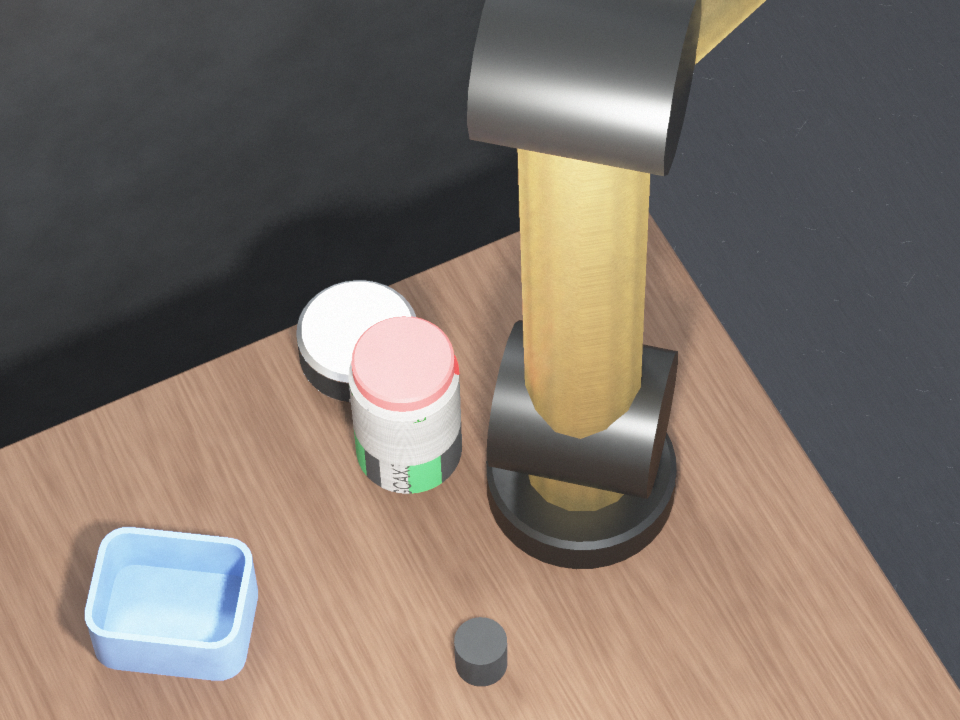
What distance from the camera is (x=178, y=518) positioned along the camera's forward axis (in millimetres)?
1930

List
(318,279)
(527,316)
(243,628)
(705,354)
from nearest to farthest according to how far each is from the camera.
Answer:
(527,316) < (243,628) < (705,354) < (318,279)

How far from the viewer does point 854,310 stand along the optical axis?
108.27 inches

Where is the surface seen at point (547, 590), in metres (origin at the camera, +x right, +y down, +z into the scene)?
(0.045, 0.154, 1.896)

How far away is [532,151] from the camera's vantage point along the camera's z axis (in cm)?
153.8

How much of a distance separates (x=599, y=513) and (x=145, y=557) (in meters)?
0.30

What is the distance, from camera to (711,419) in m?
1.97

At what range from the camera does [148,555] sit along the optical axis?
189.4 cm

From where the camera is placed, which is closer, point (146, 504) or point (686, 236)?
point (146, 504)

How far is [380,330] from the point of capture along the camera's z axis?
6.115 feet

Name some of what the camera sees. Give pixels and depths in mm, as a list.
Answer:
- jar (406, 404): 1838 mm
- cylinder (481, 651): 1837 mm

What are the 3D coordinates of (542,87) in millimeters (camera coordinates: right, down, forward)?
(32, -141, 1469)

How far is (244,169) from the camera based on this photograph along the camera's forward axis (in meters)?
2.18

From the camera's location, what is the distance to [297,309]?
237.1 centimetres

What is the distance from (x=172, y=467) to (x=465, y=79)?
44.8 cm

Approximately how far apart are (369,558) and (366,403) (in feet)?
0.39

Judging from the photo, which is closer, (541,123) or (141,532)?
(541,123)

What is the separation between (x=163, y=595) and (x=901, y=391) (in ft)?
3.35
